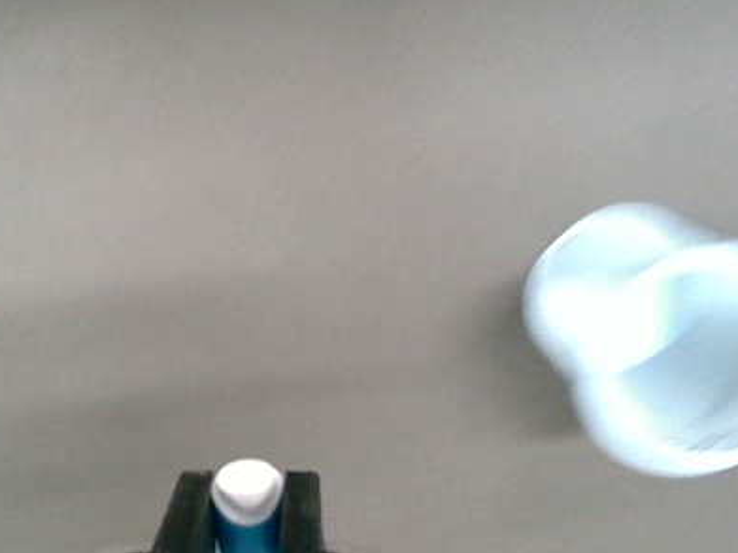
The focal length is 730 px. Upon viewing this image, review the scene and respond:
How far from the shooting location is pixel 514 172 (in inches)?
14.61

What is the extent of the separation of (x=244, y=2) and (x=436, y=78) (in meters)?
0.100

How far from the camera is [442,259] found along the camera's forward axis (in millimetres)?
379

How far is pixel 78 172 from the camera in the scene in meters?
0.363

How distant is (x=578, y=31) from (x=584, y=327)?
0.464 ft

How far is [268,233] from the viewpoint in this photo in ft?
1.226

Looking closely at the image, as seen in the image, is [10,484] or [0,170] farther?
[10,484]

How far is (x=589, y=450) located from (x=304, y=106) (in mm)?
235

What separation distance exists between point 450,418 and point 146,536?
187 mm

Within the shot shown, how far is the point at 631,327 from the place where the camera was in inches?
14.42

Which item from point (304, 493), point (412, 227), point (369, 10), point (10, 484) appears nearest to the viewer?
point (304, 493)

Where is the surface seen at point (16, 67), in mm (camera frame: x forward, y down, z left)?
(350, -107, 179)

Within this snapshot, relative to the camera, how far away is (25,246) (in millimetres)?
371

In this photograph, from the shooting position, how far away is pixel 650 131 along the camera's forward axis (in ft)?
1.210

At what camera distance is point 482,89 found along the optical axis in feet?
1.187

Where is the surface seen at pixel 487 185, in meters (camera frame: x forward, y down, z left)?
(0.372, -0.045, -0.058)

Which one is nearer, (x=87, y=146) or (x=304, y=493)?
(x=304, y=493)

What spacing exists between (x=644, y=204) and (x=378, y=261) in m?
0.133

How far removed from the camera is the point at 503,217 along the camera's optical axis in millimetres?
376

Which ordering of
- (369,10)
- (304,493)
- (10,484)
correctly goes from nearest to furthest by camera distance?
1. (304,493)
2. (369,10)
3. (10,484)

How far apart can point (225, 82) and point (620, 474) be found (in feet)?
0.960

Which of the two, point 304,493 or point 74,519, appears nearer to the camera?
point 304,493

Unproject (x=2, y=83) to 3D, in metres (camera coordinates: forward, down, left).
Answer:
(0.352, -0.099, 0.187)
